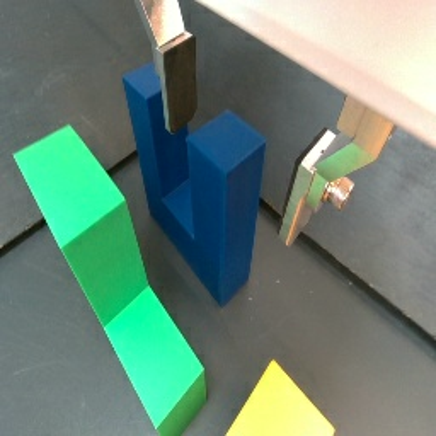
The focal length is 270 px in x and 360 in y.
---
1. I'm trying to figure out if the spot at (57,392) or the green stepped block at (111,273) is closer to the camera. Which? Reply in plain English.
Of the green stepped block at (111,273) and the spot at (57,392), the one nearer the lens is the green stepped block at (111,273).
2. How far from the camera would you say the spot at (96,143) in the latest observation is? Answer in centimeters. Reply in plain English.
The estimated depth of the spot at (96,143) in the latest observation from the camera is 26.3 cm.
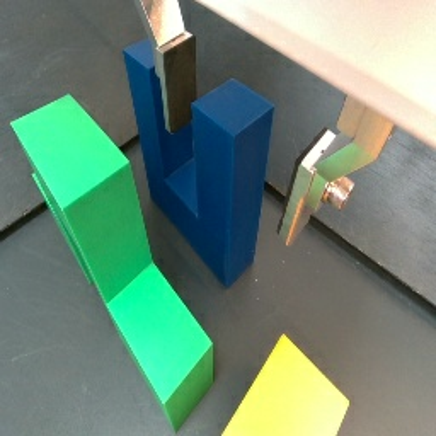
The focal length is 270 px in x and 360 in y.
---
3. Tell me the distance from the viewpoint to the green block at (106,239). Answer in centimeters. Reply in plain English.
The depth of the green block at (106,239) is 12.0 cm.
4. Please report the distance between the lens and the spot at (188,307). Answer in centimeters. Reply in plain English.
The spot at (188,307) lies at roughly 18.8 cm from the camera.
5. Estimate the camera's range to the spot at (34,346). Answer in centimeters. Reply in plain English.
The spot at (34,346) has a depth from the camera of 17.3 cm.
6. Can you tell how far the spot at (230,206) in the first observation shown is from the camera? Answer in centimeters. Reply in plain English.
The estimated depth of the spot at (230,206) in the first observation shown from the camera is 14.2 cm.
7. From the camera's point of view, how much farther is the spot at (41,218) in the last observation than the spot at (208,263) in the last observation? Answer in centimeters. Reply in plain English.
Taking the spot at (208,263) in the last observation as the reference, the spot at (41,218) in the last observation is farther away by 3.0 cm.
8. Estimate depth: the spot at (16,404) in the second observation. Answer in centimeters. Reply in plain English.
Measured from the camera, the spot at (16,404) in the second observation is 15.6 cm away.
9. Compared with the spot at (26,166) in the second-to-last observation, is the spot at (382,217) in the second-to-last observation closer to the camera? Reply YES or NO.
NO.
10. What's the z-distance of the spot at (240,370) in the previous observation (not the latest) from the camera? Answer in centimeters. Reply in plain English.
Judging by eye, the spot at (240,370) in the previous observation (not the latest) is 17.7 cm from the camera.
